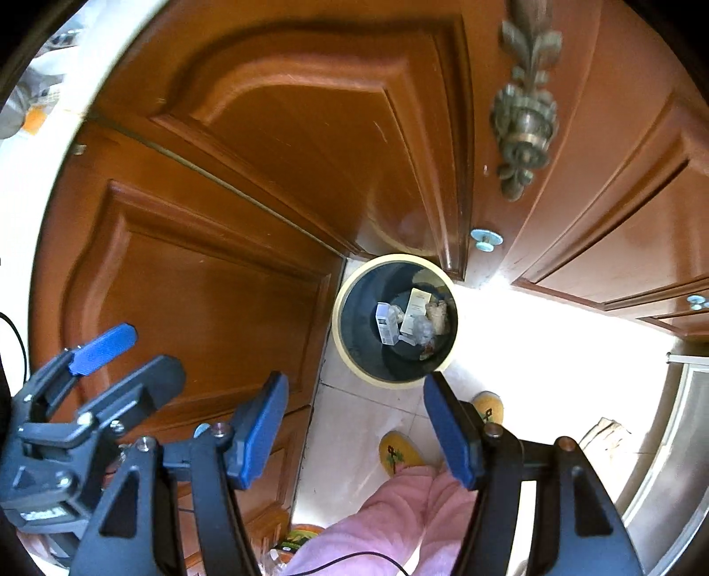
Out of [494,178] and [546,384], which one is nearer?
[494,178]

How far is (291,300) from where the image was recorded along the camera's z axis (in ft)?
1.79

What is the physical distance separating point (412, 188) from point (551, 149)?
13.8 centimetres

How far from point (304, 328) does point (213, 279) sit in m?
0.29

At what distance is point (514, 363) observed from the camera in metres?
0.59

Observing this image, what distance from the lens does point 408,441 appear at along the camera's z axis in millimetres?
660

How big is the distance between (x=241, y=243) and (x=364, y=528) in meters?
0.54

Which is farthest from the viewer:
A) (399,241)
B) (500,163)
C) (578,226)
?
(399,241)

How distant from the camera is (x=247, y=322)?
1.437 ft

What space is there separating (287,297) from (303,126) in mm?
399

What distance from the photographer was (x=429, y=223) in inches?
11.83

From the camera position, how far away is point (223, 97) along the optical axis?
0.13m

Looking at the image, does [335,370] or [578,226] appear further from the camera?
[335,370]

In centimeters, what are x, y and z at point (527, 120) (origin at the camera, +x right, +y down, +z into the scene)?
(8.0, -8.6, 8.5)

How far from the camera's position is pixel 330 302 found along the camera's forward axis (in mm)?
711

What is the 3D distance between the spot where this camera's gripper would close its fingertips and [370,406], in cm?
63.8

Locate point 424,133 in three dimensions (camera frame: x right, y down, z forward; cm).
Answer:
(4.3, -10.7, 14.1)

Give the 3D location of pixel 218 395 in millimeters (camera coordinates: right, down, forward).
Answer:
(-227, 149, 391)

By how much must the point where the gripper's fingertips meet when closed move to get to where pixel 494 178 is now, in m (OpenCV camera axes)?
(0.093, -0.123, 0.024)

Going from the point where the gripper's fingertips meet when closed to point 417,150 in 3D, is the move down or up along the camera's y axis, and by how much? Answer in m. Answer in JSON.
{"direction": "up", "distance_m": 0.143}

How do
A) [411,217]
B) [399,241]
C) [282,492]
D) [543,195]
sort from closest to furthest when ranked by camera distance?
[543,195], [411,217], [399,241], [282,492]

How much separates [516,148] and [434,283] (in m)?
0.49

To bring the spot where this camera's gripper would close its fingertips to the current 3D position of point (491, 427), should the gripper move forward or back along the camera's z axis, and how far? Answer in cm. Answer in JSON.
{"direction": "back", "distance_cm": 5.4}

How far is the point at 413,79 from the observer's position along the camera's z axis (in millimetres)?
96

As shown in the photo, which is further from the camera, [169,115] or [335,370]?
[335,370]

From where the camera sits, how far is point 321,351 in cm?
72.4

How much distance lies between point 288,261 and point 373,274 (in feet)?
0.56
